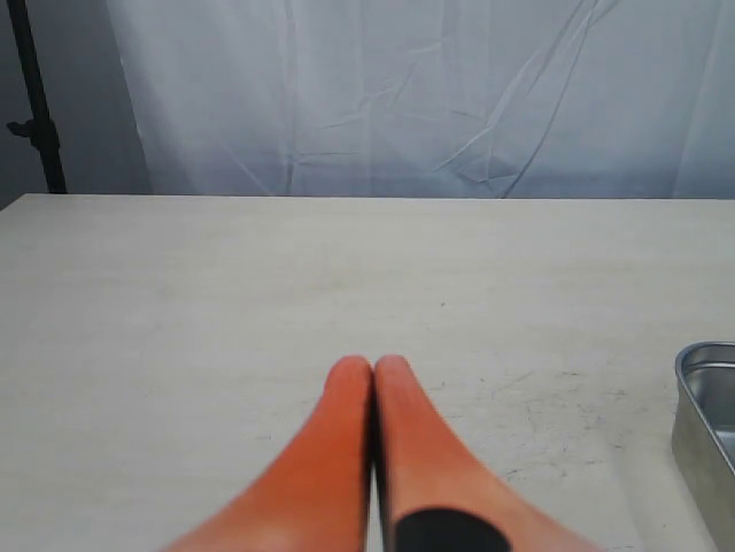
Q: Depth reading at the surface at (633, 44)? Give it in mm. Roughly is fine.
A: approximately 665 mm
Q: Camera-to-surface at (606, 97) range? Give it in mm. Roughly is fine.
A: approximately 695 mm
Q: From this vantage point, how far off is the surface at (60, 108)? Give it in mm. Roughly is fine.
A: approximately 723 mm
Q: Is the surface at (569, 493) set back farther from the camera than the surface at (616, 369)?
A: no
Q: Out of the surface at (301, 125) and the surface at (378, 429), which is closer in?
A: the surface at (378, 429)
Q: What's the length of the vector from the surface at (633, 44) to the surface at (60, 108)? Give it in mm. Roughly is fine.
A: approximately 703 mm
